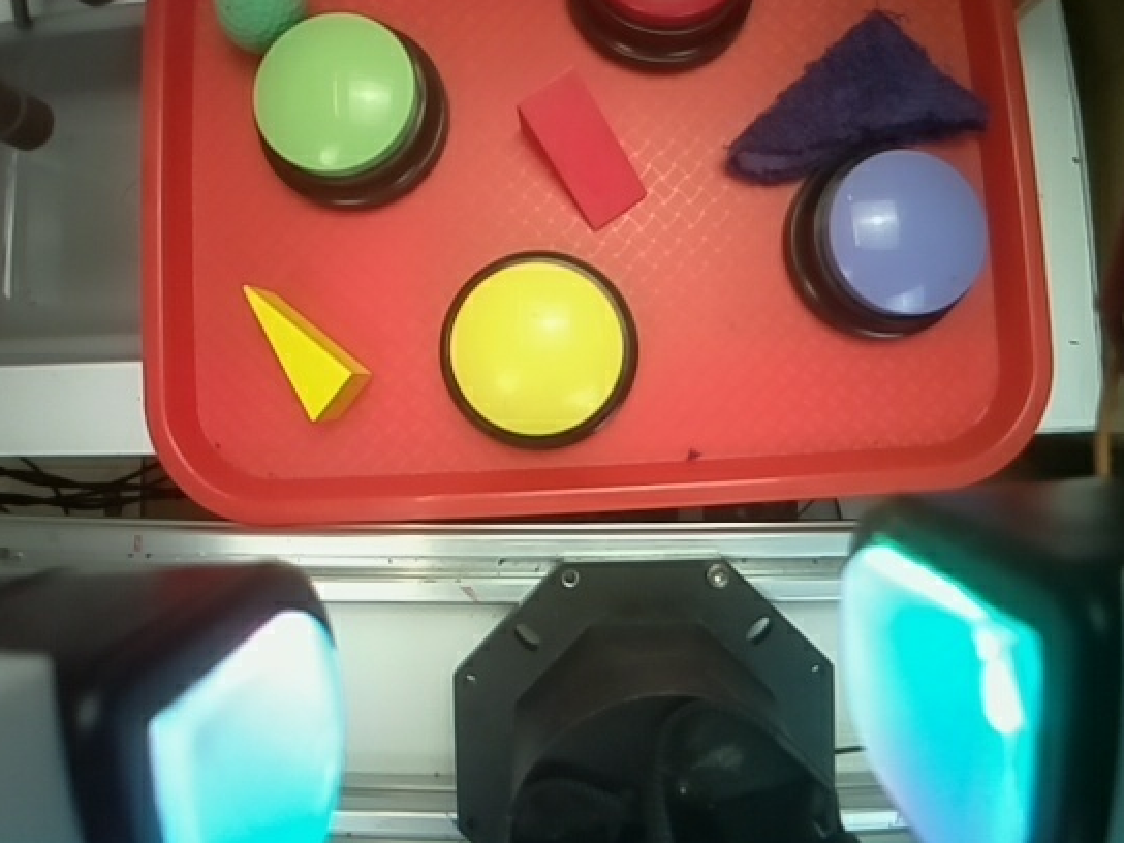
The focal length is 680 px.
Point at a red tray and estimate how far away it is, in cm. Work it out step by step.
Position in the image: (753, 406)
Edge pixels: (148, 211), (1028, 159)
Apparent span = √((1028 − 148)² + (211 − 159)²) = 882 px
Real span ≈ 39.7 cm
Depth = focal length × real span / apparent span = 680 × 39.7 / 882 = 30.6 cm
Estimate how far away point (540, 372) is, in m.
0.271
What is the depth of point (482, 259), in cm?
30.7
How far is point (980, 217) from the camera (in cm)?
28.4
